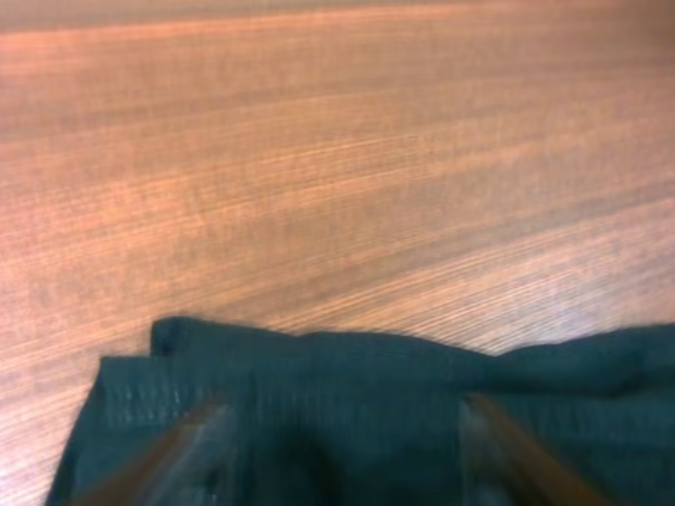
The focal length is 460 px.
Which object, point x=198, y=295 or point x=609, y=200, has more distance to the camera?
point x=609, y=200

From where the camera sits, does point x=189, y=401 lie nearer than point x=253, y=248? Return a boolean.
true

From the camera, how far is point x=629, y=408, in cm? Round it.
18 centimetres

Say which is more distant from the camera: point x=3, y=228 or point x=211, y=113.
point x=211, y=113

